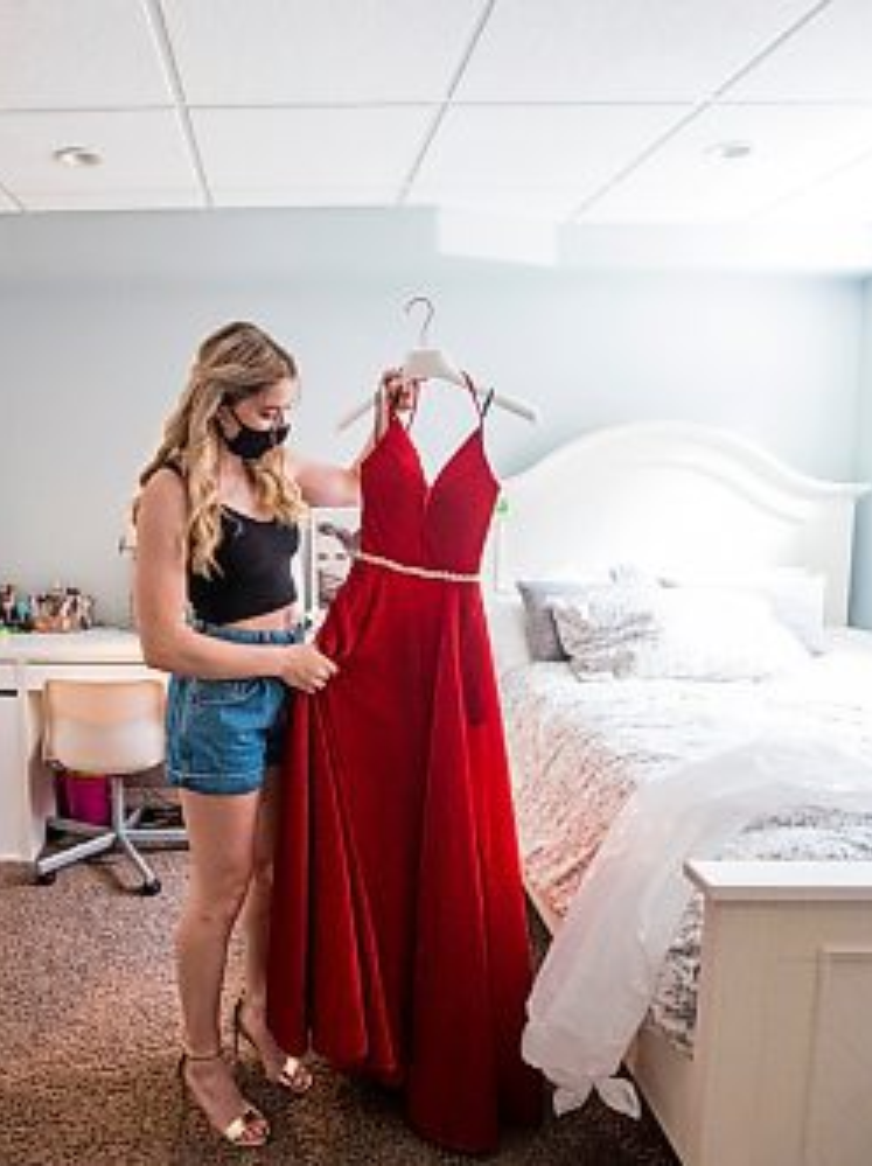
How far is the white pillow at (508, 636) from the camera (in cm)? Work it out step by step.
Endpoints: (490, 588), (504, 674)
Physical size ≈ 30.7 cm
Size in the image = √((504 - 490)² + (674 - 588)²) = 87 px
Focal length ≈ 860 px
Distance = focal length · physical size / size in the image = 860 · 30.7 / 87 = 303.5 cm
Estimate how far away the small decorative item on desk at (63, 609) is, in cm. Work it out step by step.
Endpoints: (32, 610), (93, 610)
Physical size ≈ 23.8 cm
Size in the image = 93 - 32 = 61 px
Distance = focal length · physical size / size in the image = 860 · 23.8 / 61 = 335.5 cm
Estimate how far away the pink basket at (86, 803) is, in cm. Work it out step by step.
Endpoints: (84, 775), (84, 823)
Physical size ≈ 18.0 cm
Size in the image = 823 - 775 = 48 px
Distance = focal length · physical size / size in the image = 860 · 18.0 / 48 = 322.5 cm
